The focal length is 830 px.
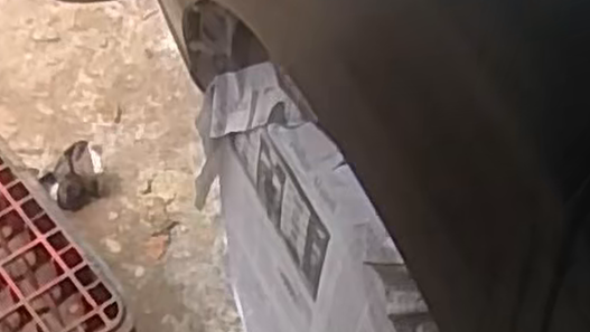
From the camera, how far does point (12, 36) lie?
1.56m

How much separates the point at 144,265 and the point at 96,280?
285 millimetres

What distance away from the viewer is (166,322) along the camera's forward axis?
1.23m

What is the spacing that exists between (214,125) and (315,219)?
20.8 centimetres

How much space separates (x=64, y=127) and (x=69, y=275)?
51.6 centimetres

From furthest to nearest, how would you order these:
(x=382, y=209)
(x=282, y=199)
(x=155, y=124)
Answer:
(x=155, y=124)
(x=282, y=199)
(x=382, y=209)

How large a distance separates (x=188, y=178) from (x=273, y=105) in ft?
1.85

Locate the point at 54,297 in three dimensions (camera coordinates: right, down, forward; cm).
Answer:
(-31.1, 17.0, 104.7)

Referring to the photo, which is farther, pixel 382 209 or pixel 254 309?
pixel 254 309

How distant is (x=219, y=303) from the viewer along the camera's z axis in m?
1.24

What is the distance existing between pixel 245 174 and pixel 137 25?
749 millimetres

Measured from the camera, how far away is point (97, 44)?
1538 millimetres

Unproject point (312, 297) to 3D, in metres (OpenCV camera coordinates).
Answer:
(0.018, 0.132, 0.827)

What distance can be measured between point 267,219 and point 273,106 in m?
0.14

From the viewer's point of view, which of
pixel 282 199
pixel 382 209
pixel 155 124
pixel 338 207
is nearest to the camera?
pixel 382 209

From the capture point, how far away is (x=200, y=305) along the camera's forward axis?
1244 millimetres

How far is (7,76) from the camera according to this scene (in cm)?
152.0

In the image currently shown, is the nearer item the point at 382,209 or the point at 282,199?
the point at 382,209

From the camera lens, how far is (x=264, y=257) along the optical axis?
3.093ft

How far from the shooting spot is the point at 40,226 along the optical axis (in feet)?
3.37

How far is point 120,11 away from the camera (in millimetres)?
1577

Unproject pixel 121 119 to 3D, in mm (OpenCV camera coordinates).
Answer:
(-305, -82, 1452)
